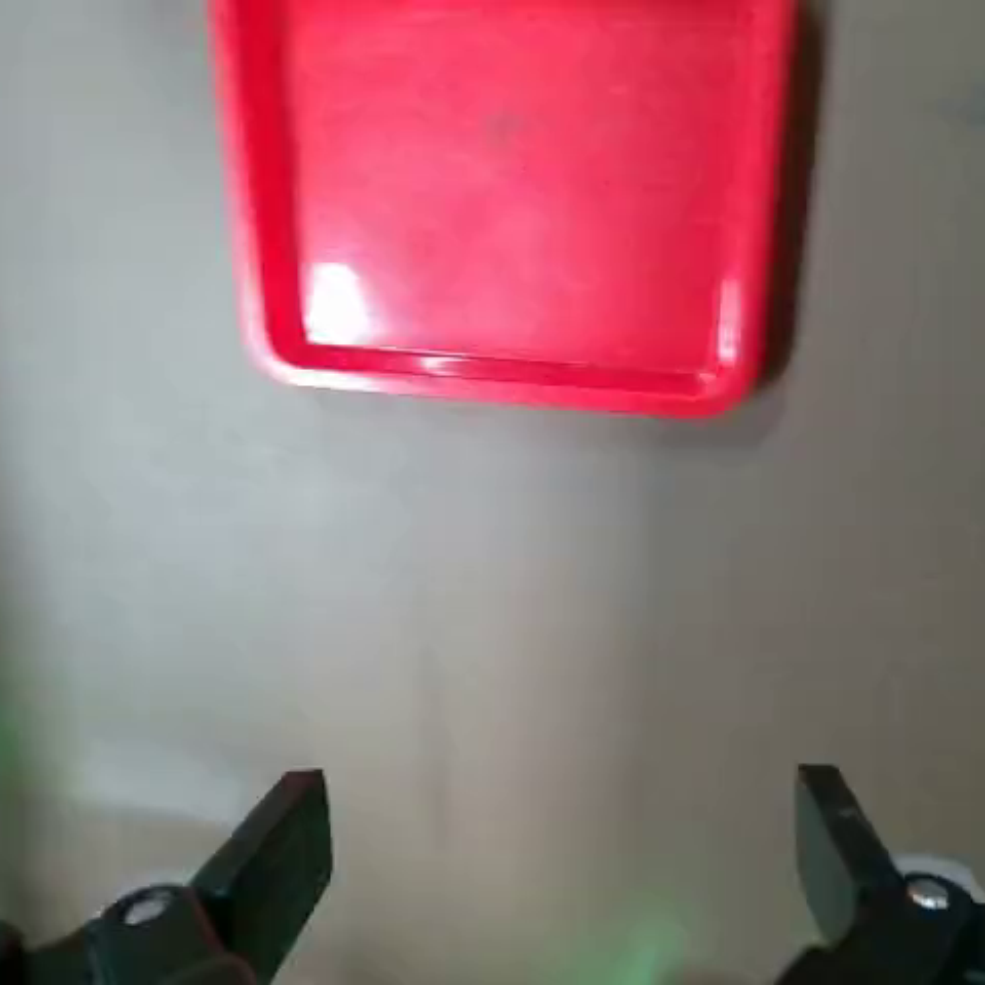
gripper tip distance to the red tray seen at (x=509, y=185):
41.3 centimeters
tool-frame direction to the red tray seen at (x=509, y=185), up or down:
up
